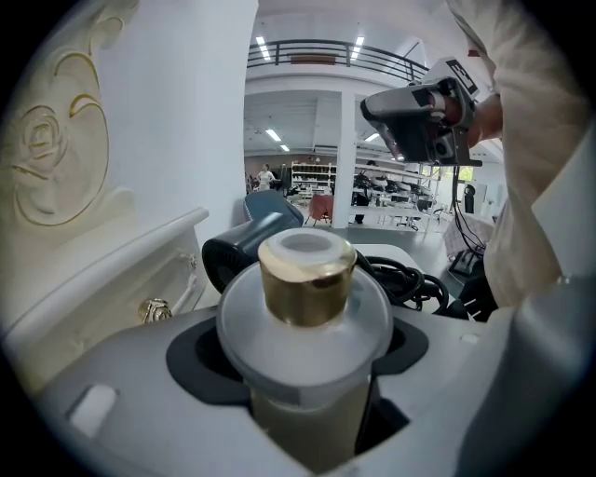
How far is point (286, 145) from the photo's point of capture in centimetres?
409.8

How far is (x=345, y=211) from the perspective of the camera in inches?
97.37

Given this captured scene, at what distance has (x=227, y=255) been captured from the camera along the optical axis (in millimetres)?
107

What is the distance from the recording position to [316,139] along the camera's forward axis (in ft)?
13.046

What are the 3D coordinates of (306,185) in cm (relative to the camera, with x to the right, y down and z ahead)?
(20.0, -153.7, 422.0)

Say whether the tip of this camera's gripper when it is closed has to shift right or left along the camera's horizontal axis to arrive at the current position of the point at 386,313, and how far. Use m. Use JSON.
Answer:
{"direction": "right", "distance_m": 0.044}

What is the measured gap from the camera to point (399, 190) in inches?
110.86

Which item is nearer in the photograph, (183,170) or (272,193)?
(183,170)

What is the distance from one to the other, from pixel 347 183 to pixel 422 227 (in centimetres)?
229.9

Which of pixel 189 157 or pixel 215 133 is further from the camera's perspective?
pixel 215 133

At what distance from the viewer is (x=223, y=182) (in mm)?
430

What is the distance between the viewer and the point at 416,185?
2.695 m

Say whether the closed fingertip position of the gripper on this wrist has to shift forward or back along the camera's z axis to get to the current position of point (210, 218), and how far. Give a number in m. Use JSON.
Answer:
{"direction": "forward", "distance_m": 0.262}

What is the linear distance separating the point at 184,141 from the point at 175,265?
310mm

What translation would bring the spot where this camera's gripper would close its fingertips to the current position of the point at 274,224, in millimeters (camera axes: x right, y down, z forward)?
(-38, -66, 47)

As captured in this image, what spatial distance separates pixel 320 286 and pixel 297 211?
0.774 metres

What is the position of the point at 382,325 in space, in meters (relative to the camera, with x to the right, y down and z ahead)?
(0.046, 0.051, 0.065)

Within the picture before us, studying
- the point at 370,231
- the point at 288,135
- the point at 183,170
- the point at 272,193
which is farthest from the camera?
the point at 288,135

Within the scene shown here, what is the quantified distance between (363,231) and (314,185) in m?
2.325

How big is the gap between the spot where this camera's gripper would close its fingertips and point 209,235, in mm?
379

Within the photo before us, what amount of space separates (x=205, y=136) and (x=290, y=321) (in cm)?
46.4

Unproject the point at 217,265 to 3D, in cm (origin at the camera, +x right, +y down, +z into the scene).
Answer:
(-7.6, 2.7, 11.6)

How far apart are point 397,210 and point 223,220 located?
349.4cm

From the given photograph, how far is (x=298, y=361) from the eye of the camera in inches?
2.08

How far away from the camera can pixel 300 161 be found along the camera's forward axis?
431.0 cm

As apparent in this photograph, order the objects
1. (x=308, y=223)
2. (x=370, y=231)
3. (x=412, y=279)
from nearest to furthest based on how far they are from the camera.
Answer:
1. (x=412, y=279)
2. (x=370, y=231)
3. (x=308, y=223)
